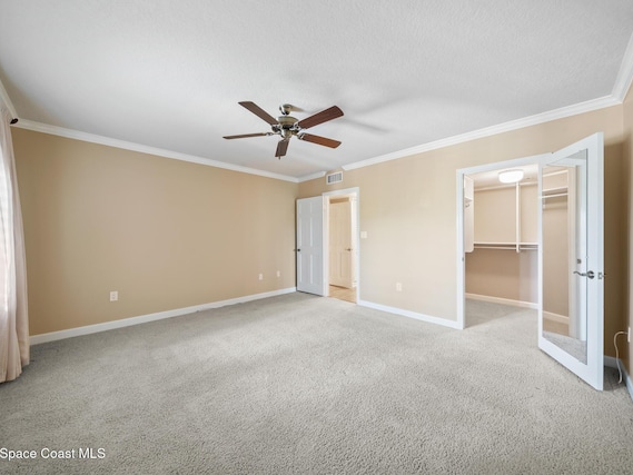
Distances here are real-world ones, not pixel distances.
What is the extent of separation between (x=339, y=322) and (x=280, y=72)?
314 cm

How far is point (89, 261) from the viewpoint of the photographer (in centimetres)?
345

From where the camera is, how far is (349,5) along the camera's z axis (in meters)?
1.54

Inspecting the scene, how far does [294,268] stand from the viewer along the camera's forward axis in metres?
6.03

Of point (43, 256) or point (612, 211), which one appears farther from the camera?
point (43, 256)

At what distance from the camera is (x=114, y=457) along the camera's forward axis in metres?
1.52

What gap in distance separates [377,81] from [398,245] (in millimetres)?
2597

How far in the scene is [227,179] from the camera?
15.9 ft

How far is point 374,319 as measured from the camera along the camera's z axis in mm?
4068

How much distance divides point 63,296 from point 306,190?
4.22m

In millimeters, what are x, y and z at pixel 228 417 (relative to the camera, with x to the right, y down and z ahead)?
(-603, 1230, 1877)

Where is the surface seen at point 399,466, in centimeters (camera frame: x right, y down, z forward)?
(44, 123, 149)

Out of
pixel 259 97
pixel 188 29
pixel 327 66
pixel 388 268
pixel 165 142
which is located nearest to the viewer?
pixel 188 29

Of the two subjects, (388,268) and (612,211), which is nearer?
(612,211)

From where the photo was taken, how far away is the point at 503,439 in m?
1.69

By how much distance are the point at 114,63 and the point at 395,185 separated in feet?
11.9

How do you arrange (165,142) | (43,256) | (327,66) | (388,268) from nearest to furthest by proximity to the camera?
(327,66)
(43,256)
(165,142)
(388,268)

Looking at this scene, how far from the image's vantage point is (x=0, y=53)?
1865 mm

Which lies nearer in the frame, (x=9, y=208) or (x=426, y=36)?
(x=426, y=36)

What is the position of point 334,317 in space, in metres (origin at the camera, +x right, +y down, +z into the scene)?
(0.26, 1.20, 4.17)

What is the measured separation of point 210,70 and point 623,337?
4.17 m

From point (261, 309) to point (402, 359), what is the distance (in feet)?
8.14

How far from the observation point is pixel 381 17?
5.34ft
